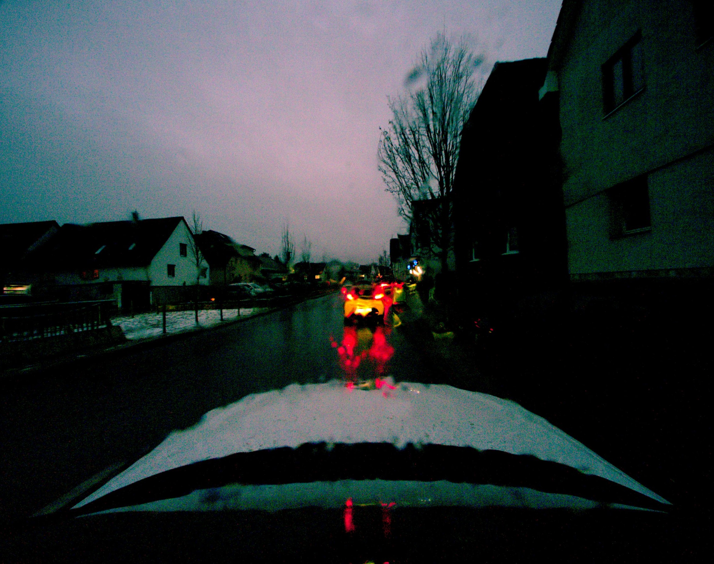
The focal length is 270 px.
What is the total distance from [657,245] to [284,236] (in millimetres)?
22411

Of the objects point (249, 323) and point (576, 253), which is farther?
point (249, 323)

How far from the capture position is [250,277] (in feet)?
165

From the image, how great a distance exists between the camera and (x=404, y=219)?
29.9ft

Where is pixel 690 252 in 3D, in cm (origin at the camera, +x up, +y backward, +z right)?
(49, -468, 576)

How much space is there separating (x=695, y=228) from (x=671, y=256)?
61 cm

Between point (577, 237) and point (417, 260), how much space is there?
20.8m

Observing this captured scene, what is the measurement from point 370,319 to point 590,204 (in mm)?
7453

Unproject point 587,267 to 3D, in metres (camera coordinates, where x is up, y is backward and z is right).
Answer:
(0.34, -7.05, 5.96)

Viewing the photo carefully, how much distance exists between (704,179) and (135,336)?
1305 centimetres

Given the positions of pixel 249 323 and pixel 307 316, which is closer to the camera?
pixel 249 323

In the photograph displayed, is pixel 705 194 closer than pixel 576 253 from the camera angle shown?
Yes

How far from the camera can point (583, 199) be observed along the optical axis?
7098 millimetres

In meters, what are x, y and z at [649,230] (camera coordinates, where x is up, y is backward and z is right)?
(1.00, -5.37, 5.77)

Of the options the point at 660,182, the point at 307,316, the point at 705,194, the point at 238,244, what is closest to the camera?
the point at 705,194

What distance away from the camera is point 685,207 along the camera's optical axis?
4726mm

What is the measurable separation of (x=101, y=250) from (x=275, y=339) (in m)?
31.5

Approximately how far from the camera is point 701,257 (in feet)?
14.9

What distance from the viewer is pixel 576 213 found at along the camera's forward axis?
24.1ft

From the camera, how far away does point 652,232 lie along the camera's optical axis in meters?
5.31

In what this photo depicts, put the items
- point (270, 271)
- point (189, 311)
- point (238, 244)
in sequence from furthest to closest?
point (270, 271), point (238, 244), point (189, 311)

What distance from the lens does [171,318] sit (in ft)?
41.8

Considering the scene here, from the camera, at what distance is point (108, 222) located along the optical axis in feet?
100
